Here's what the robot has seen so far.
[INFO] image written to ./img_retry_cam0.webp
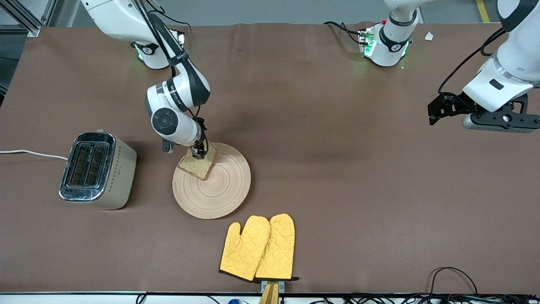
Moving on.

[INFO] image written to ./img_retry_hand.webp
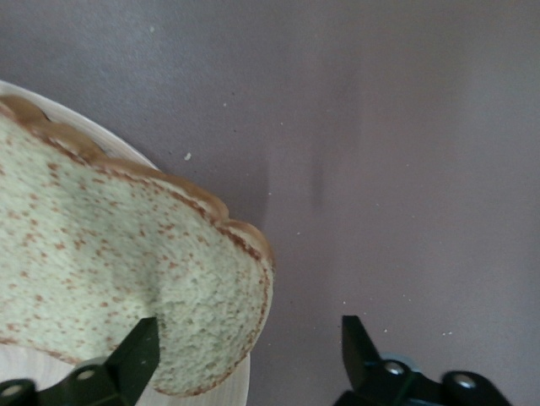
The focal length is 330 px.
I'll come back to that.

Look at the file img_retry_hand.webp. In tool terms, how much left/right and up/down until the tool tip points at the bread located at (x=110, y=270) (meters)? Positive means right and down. -0.059, -0.033
